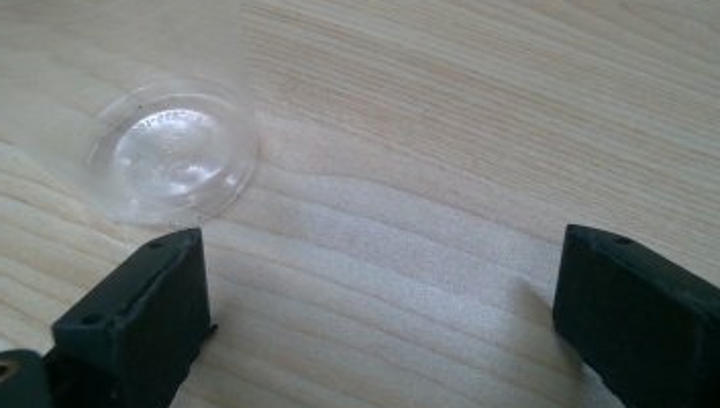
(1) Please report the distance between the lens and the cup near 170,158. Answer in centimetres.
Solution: 12.0 centimetres
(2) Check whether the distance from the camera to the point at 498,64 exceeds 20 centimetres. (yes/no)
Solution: no
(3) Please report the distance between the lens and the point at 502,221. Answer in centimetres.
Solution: 11.7 centimetres
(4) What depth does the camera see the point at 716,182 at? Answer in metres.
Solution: 0.126 metres
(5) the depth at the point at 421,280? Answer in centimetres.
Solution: 10.7 centimetres
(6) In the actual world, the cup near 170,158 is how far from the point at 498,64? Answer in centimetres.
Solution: 10.6 centimetres
